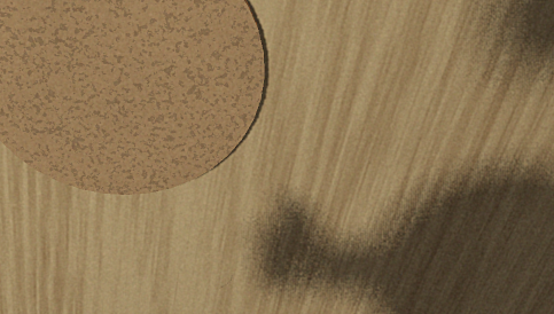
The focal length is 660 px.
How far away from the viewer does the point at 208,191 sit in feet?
0.802

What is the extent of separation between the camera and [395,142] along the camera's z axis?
24.1 centimetres

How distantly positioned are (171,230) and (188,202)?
0.051 feet

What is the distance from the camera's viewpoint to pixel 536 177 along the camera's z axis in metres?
0.257

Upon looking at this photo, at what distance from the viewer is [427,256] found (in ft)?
0.902

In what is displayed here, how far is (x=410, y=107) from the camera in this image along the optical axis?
23.4 centimetres

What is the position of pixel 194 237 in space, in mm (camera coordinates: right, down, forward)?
(-33, 32, 256)

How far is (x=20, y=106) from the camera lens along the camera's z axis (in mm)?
212

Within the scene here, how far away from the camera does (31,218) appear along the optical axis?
0.242 meters

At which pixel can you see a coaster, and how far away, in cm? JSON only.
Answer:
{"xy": [114, 56], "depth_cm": 20.6}

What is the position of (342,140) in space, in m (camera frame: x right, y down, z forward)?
(0.023, -0.006, 0.238)

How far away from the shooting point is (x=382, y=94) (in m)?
0.229
